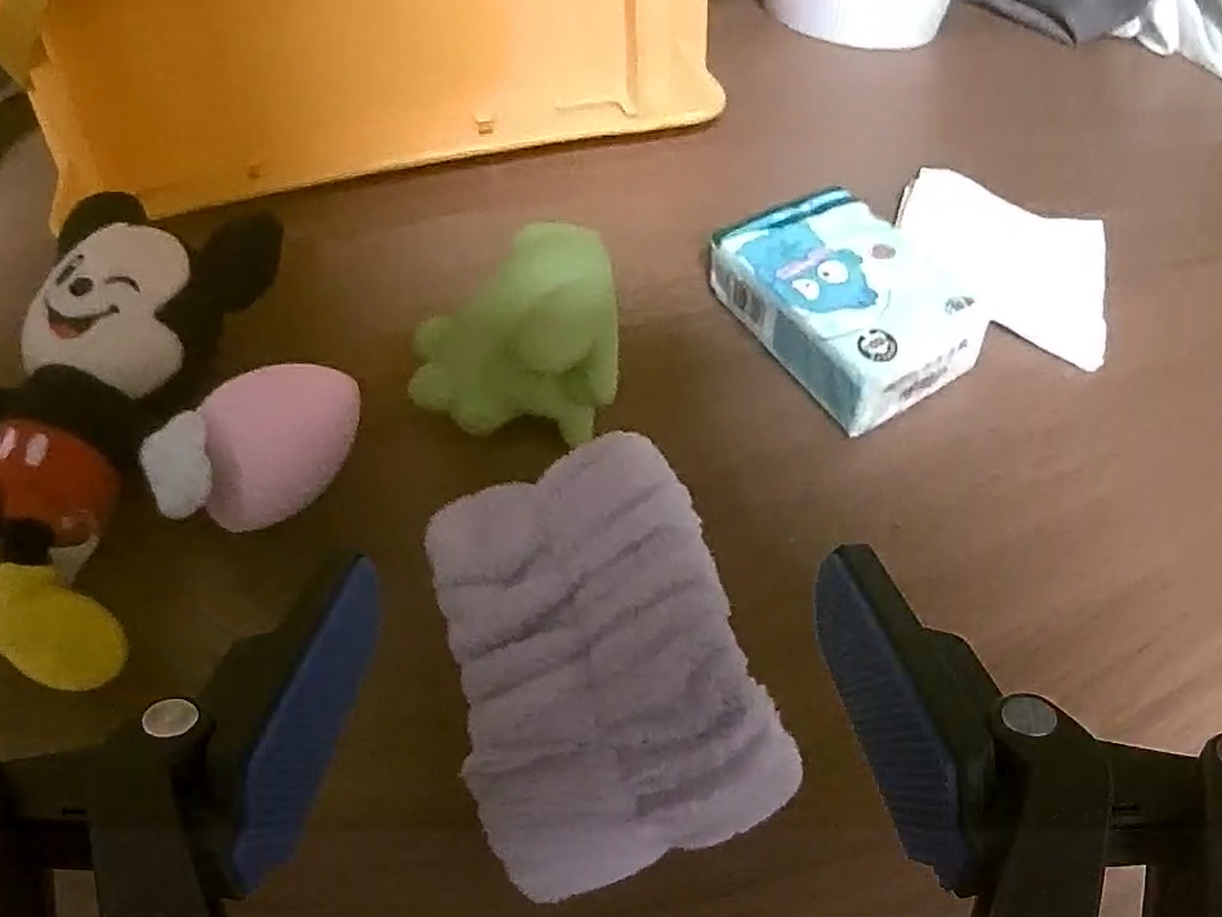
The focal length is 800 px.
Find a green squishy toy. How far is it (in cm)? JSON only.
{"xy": [527, 342], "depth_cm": 18.2}
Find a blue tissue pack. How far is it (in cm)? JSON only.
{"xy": [843, 323], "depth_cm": 20.2}
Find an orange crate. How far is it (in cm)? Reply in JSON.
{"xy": [379, 39], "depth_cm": 26.7}
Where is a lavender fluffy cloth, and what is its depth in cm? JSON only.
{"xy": [611, 658], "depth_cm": 12.5}
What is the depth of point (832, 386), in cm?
20.6
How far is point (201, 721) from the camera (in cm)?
6.9
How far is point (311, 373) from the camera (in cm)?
19.5
